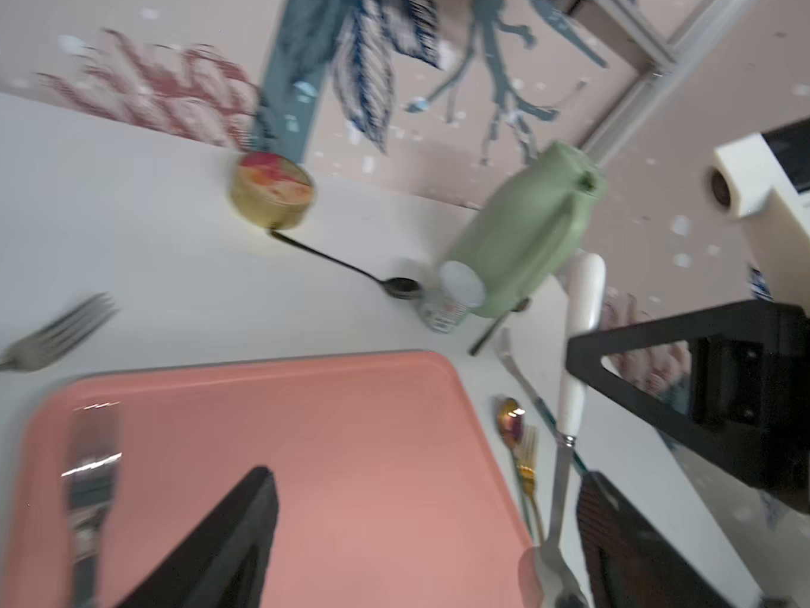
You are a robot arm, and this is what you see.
> As viewed from the wrist camera, by how much is the pink plastic tray near (399, 532) above or below the gripper's line? A rough figure will do.
265 mm down
> What is the current distance between the fingertips and the steel marbled-handle fork near (47, 345)? A rough figure will do.
347 mm
> Range to the pink plastic tray near (399, 532)? A rough figure will do.
344 mm
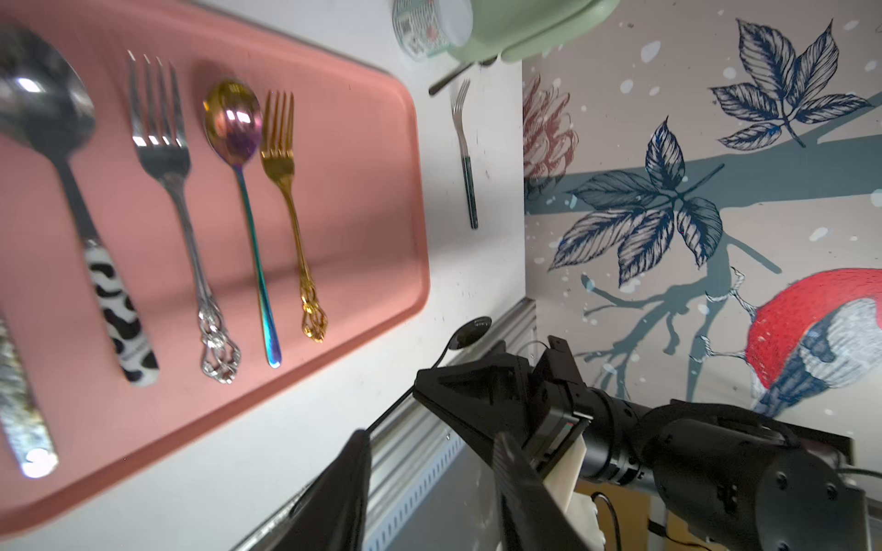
> As viewed from the wrist camera, by how much is the iridescent spoon near (234, 119) above or below the gripper's line? A rough figure will do.
78 mm up
> What is the current distance between the fingertips and the pink tray near (117, 425)? A rough figure will do.
225 mm
> Range to the gold fork near (277, 144)? A rough figure will do.
257 mm
